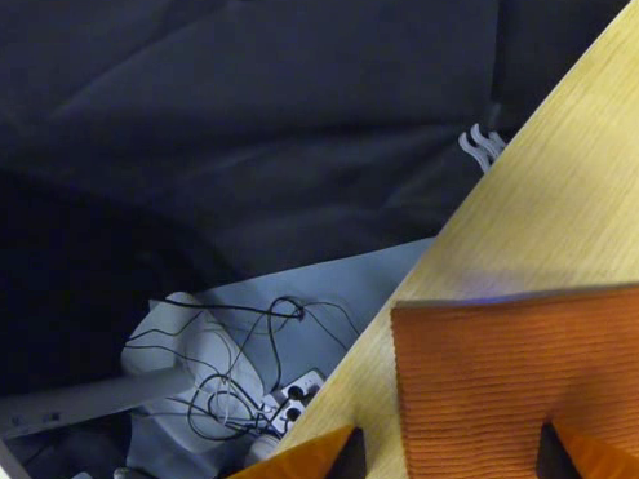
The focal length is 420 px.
Question: Compute the depth of point (576, 390) in camera coordinates.
[A] 24.3 cm
[B] 11.4 cm
Answer: [B] 11.4 cm

Question: What's the z-distance of point (422, 25) from the camera?
[A] 43.3 cm
[B] 20.4 cm
Answer: [A] 43.3 cm

Question: Along the viewing direction, how far away is point (172, 189)?
[A] 26.9 cm
[B] 44.3 cm
[C] 72.8 cm
Answer: [C] 72.8 cm

Question: Point (488, 375) is less than 6 cm from camera, true?
[A] No
[B] Yes
Answer: [A] No

